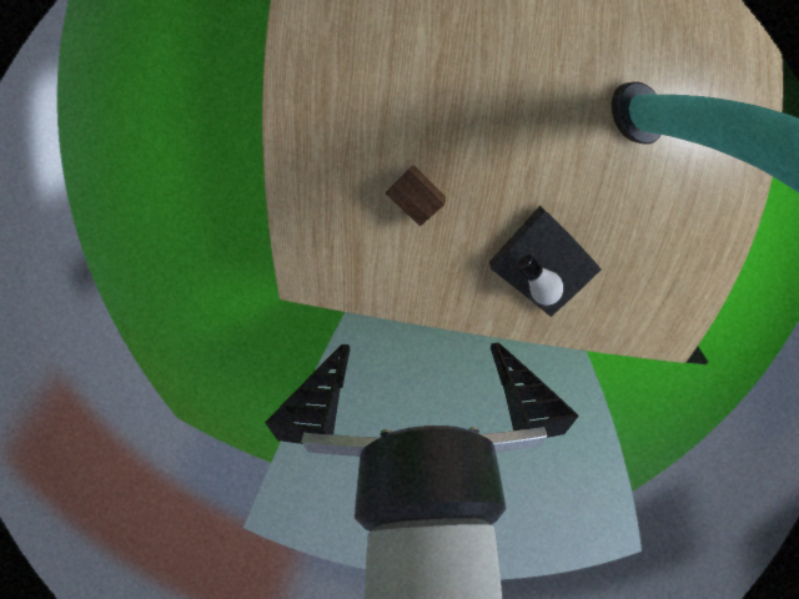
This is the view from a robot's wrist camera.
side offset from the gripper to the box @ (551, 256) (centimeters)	right: 19.8
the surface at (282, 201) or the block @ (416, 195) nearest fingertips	block @ (416, 195)
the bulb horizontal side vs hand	right
